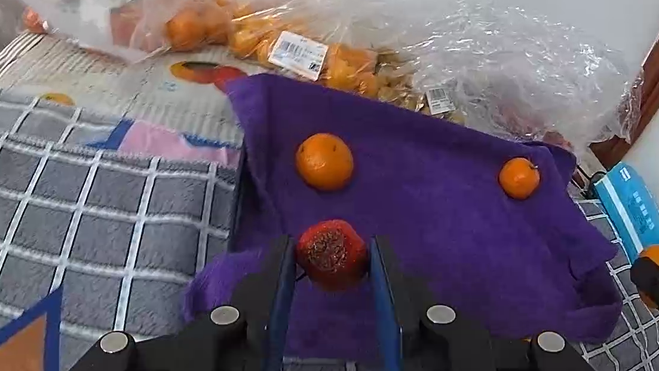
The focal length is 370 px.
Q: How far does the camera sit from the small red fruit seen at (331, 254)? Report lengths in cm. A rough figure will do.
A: Depth: 11 cm.
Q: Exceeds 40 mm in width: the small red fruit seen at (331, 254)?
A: Nope.
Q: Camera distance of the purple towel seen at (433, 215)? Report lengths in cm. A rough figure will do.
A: The depth is 29 cm.
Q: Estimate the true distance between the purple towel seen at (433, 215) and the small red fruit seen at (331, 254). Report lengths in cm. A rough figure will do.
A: Just about 20 cm.
